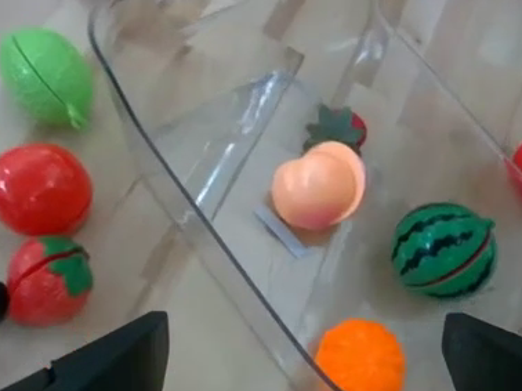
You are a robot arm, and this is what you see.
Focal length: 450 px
From the wrist camera's view, which side of the watermelon faces away from the gripper: right or left? Answer: right
From the camera's view, does putting your hand on the left side of the orange at [361, 365] and pushing move the orange at [361, 365] toward the watermelon? Answer: yes
Calling sorted(objects, key=lambda o: o.y) on pixel coordinates with y pointing down, which is last, the watermelon or the orange at [361, 365]? Answer: the orange
After turning the picture upside down, would the orange at [361, 365] end up nearer the bottom edge than the watermelon? Answer: no
